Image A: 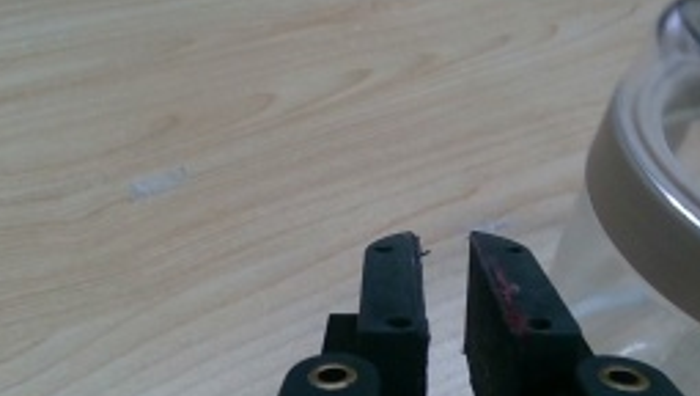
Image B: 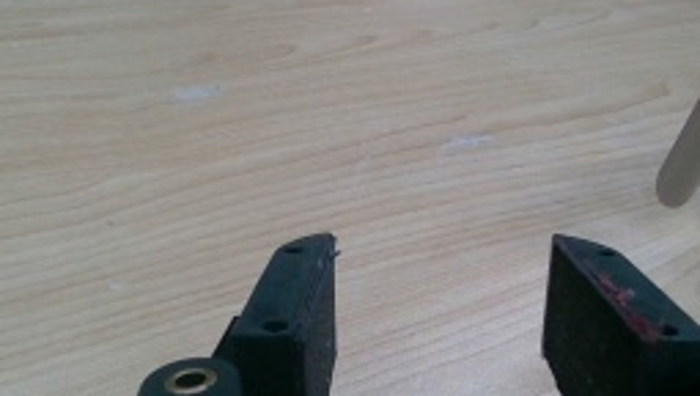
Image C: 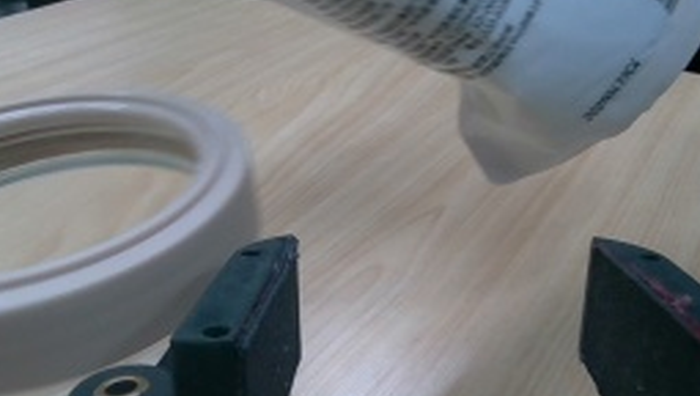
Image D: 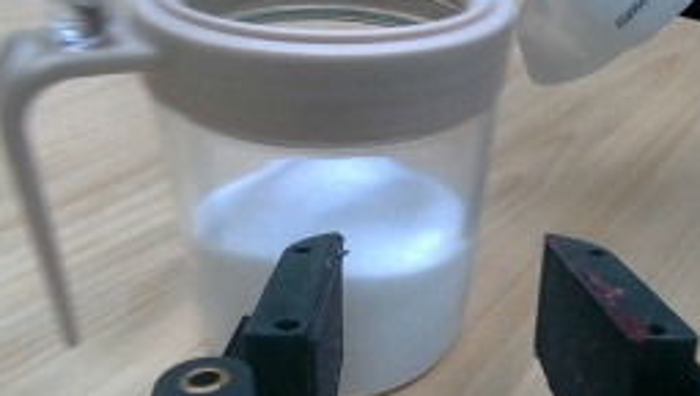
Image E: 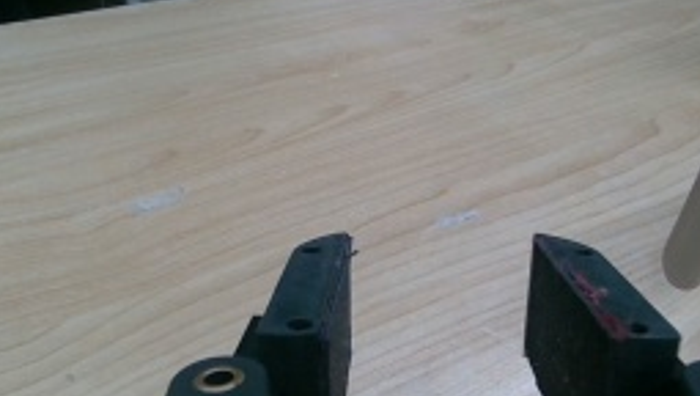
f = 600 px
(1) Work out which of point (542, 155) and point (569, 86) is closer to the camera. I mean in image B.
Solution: point (542, 155)
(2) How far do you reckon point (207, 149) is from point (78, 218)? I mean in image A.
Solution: approximately 2.2 in
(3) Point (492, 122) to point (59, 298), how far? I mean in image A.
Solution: approximately 7.3 in
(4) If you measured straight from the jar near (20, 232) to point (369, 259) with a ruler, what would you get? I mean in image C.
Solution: approximately 6.0 in
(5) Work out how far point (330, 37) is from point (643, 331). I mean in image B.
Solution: approximately 11.6 in
